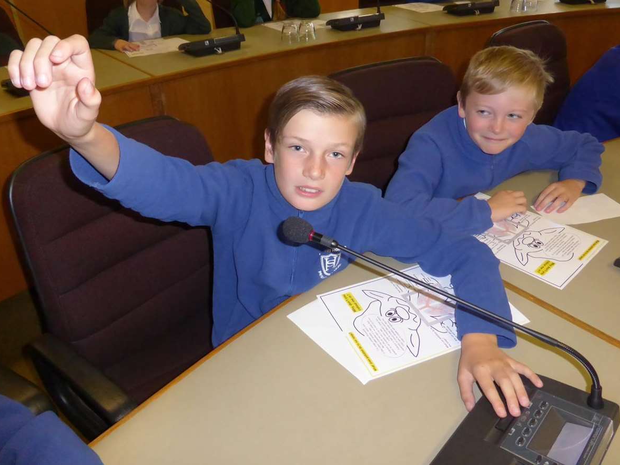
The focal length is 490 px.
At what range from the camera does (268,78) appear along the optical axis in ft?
8.02

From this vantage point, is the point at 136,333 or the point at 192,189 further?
the point at 136,333

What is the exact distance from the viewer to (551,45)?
6.64 feet

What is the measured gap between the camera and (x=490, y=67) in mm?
1334

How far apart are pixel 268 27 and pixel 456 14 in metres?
1.13

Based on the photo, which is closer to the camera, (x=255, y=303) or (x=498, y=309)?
(x=498, y=309)

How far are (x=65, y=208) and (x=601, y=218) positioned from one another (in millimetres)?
1216

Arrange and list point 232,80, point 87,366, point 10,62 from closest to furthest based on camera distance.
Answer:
point 10,62, point 87,366, point 232,80

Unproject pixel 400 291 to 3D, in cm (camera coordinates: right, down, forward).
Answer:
(18, 12, 97)

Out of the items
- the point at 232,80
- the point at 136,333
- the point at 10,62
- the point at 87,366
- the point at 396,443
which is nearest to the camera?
the point at 10,62

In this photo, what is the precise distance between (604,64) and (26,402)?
236 centimetres

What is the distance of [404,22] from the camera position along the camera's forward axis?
284cm

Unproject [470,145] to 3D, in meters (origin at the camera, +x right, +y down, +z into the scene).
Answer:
(0.47, -0.26, 1.45)

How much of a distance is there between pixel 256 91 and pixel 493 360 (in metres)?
1.98

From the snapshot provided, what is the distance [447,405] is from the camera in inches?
30.0

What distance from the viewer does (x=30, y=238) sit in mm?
876

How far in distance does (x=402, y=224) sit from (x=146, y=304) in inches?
23.6

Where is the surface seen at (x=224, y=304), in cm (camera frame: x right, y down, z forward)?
(-20, 17, 116)

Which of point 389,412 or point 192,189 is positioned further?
point 192,189

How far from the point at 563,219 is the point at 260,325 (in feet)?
2.68

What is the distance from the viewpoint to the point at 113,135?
29.6 inches

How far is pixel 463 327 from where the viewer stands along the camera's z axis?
2.85 ft

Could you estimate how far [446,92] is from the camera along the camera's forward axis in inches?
62.9
